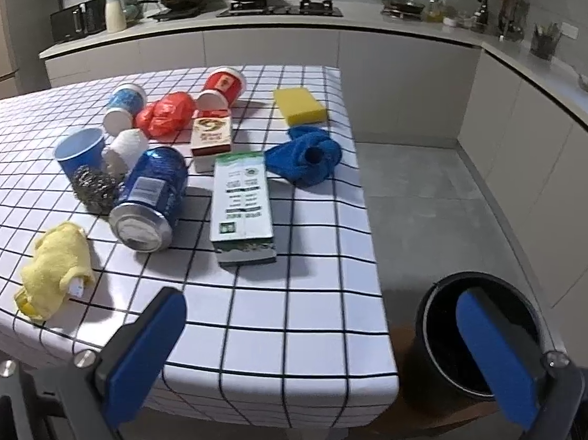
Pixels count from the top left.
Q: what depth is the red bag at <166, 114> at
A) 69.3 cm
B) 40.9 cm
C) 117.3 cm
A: B
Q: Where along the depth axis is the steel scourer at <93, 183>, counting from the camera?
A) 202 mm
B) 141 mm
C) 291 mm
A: C
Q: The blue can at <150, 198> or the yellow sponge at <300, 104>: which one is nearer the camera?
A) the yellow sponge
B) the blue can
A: B
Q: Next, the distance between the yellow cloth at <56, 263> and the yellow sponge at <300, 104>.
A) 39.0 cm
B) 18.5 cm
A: A
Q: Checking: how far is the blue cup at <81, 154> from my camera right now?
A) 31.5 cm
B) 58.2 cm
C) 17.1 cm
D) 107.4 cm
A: A
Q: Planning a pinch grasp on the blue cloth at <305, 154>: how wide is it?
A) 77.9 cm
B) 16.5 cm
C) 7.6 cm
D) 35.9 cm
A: C
